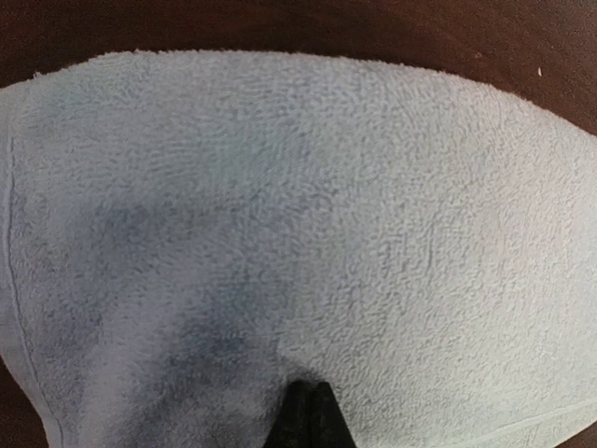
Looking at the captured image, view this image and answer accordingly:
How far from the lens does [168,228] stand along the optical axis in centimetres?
8.3

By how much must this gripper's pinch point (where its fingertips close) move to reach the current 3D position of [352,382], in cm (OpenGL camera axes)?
(1.4, 0.5, 0.1)

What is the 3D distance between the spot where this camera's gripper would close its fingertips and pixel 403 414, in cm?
3.6

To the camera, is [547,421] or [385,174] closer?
[385,174]

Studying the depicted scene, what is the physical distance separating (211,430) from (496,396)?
0.115 meters

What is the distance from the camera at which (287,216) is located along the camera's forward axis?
8.7cm

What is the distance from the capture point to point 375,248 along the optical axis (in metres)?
0.092

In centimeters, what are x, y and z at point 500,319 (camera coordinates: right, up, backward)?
(7.5, -3.3, -10.3)

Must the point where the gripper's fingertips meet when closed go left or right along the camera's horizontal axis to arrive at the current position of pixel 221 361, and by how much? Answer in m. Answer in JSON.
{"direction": "left", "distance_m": 0.026}

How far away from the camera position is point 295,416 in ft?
0.234

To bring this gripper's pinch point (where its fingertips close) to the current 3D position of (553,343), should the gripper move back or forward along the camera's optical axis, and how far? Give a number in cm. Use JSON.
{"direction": "forward", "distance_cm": 1.8}

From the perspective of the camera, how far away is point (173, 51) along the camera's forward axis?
79 millimetres

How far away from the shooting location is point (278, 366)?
0.291 feet

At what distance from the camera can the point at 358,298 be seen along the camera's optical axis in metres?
0.092

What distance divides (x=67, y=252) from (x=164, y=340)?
4.1 cm

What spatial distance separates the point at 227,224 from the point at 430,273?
64 mm

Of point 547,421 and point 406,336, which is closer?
point 406,336

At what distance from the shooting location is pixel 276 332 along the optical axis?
89 millimetres

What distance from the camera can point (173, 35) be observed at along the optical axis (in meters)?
0.079

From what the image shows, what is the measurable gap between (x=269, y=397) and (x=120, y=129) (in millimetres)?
93

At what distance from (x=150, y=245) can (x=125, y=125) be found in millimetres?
36

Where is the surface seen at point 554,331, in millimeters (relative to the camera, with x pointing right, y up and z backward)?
(116, -46, -110)

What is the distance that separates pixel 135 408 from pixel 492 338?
0.430 feet

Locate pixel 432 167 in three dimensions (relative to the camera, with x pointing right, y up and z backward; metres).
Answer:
(0.041, 0.021, -0.094)
